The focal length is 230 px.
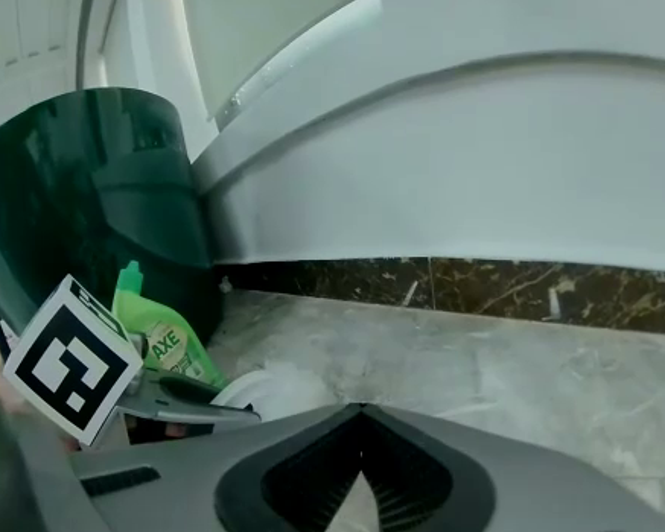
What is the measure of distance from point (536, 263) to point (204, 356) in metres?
0.464

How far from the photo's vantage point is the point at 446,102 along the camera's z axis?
0.745 feet

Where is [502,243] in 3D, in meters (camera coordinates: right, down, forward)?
(0.217, -0.034, 0.250)

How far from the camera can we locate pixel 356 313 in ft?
1.358

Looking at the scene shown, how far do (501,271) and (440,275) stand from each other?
0.284 feet

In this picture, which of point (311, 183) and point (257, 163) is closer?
point (311, 183)

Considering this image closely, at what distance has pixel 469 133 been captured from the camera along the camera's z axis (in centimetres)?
22.7

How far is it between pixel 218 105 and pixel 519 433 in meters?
1.089

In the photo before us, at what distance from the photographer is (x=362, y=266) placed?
399mm

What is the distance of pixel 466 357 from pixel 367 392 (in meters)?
0.131

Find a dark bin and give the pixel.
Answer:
(85, 201)

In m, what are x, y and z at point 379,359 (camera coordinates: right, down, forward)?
(0.063, 0.127, 0.291)

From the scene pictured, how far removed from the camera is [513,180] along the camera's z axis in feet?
0.710

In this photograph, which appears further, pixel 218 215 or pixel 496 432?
pixel 218 215

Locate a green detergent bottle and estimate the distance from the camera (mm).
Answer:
(152, 329), 248 mm

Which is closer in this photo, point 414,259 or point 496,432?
point 496,432

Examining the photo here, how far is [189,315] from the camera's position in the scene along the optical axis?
0.481 metres

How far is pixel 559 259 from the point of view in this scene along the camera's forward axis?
7.88 inches

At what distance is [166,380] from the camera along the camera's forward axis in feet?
0.594
